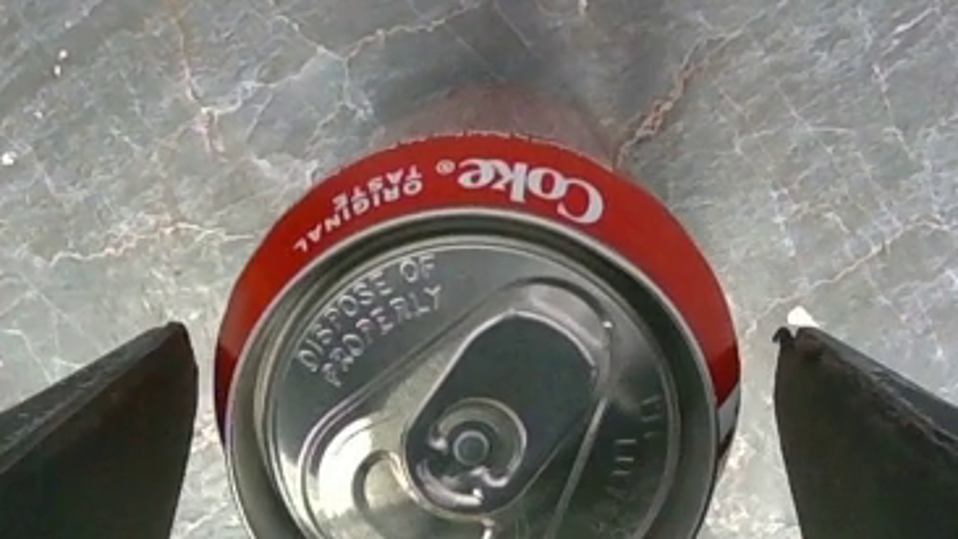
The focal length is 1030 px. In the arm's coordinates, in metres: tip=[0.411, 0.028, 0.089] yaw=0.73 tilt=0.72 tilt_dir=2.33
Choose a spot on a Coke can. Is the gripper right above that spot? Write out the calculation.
Coke can: at (475, 430)
Going straight down, the gripper lands at: (481, 364)
Gap right in the image ≈ 0.001 m
Gap up in the image ≈ 0.004 m
Image right, in the arm's axes = (cos(yaw), sin(yaw)) = (cos(0.73), sin(0.73)) = (0.745, 0.667)
Image up, in the arm's axes = (-sin(yaw), cos(yaw)) = (-0.667, 0.745)
Move = gap right × image right + gap up × image up = 0.001 × (0.745, 0.667) + 0.004 × (-0.667, 0.745) = (-0.002, 0.004) m
Goal = tip + move = (0.411, 0.028) + (-0.002, 0.004) = (0.409, 0.032) m
Distance to move = √((-0.002)² + 0.004²) = 0.004 m
Lined up (within 0.02 m)? 0.004 < 0.02, so yes
